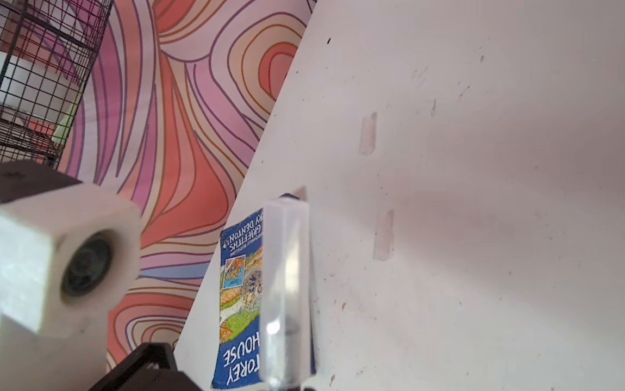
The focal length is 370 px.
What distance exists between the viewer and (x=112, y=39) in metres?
0.52

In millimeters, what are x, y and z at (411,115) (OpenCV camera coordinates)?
(98, -76, 379)

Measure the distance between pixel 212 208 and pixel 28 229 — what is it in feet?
1.92

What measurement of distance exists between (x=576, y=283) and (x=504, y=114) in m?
0.13

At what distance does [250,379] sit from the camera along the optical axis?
387 millimetres

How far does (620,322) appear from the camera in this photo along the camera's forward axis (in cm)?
21.5

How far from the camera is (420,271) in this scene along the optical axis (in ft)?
1.04

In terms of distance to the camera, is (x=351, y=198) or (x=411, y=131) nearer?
(x=411, y=131)

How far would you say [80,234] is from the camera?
9.1cm

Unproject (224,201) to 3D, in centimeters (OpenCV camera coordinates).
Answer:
(-16.7, 1.1, 66.8)

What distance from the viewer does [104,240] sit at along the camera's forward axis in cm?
10.2

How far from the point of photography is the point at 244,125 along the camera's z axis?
65.4cm

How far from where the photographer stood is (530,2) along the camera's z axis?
1.053 ft

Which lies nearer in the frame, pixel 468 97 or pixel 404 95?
pixel 468 97

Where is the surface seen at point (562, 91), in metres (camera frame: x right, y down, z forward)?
(0.181, -0.070, 0.279)

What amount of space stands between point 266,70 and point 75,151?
334mm

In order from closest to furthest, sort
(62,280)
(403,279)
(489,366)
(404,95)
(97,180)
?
(62,280) → (489,366) → (403,279) → (404,95) → (97,180)

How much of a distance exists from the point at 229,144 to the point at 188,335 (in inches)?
12.25

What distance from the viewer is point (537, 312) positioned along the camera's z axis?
245 millimetres

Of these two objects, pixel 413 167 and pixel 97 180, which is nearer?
pixel 413 167

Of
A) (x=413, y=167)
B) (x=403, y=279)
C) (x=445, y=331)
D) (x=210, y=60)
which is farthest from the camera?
(x=210, y=60)

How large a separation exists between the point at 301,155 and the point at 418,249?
22.7 cm

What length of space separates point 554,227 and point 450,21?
22.2 cm
